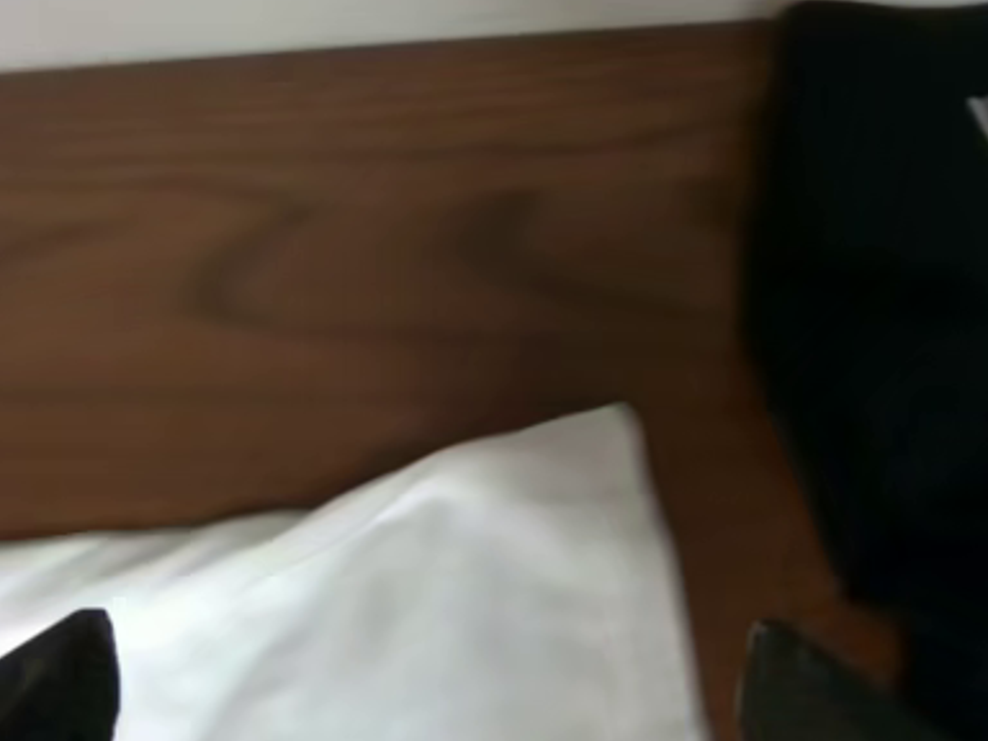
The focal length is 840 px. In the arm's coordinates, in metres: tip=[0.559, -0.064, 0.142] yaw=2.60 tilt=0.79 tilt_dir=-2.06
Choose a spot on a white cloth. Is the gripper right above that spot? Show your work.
White cloth: pixel (405, 665)
Going straight down, the gripper lands at: (455, 688)
Gap right in the picture ≈ -0.014 m
Gap up in the picture ≈ 0.007 m
Picture right, in the arm's axes = (cos(yaw), sin(yaw)) = (cos(2.60), sin(2.60)) = (-0.857, 0.516)
Picture up, in the arm's axes = (-sin(yaw), cos(yaw)) = (-0.516, -0.857)
Move = gap right × picture right + gap up × picture up = -0.014 × (-0.857, 0.516) + 0.007 × (-0.516, -0.857) = (0.008, -0.013) m
New position = tip + move = (0.559, -0.064) + (0.008, -0.013) = (0.567, -0.077) m
Distance to move = √(0.008² + (-0.013)²) = 0.015 m
Lined up (within 0.02 m)? 0.015 < 0.02, so yes
